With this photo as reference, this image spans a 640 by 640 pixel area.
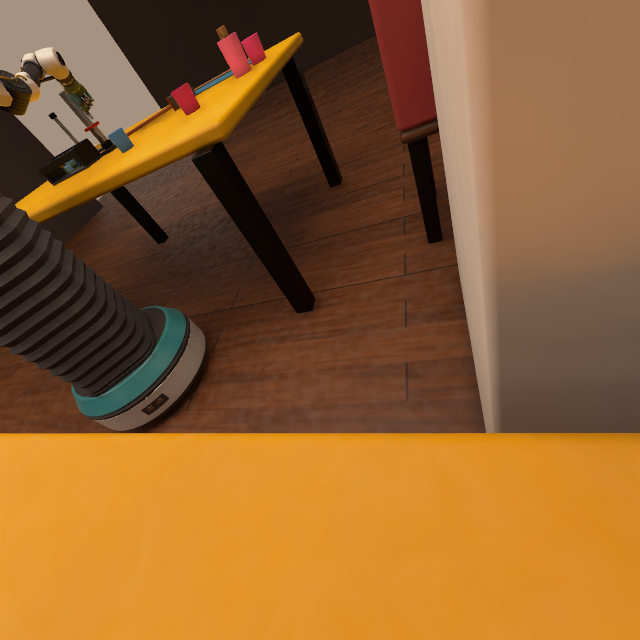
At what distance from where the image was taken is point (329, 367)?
46.32 inches

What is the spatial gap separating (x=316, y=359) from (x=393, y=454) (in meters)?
1.039

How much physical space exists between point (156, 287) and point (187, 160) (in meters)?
3.119

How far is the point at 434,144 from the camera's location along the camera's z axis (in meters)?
1.936

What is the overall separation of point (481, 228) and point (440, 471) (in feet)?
0.481

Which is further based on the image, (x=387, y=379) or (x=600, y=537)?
(x=387, y=379)

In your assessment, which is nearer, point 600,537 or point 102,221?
point 600,537

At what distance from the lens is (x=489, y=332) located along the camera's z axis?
274 millimetres

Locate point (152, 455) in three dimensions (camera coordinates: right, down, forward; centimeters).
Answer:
(-13.8, 11.2, 26.6)

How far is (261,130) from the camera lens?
3892mm

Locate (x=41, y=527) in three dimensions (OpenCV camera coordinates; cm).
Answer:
(-22.8, 17.0, 26.4)

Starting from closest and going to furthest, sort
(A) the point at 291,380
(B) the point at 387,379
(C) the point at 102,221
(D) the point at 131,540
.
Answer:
(D) the point at 131,540
(B) the point at 387,379
(A) the point at 291,380
(C) the point at 102,221

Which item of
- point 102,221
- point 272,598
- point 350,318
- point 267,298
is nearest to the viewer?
point 272,598

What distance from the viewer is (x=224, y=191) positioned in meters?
1.021

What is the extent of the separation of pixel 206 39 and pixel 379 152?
16.466 ft

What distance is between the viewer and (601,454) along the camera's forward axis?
153mm

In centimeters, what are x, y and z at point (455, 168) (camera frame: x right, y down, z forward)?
(14.7, -16.4, 35.0)

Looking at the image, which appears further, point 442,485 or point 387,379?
point 387,379

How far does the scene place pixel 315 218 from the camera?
1.940m

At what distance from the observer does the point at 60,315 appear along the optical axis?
1.020 meters

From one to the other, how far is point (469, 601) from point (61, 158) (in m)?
2.017

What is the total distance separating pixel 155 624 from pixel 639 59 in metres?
0.360

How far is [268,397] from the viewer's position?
47.29 inches
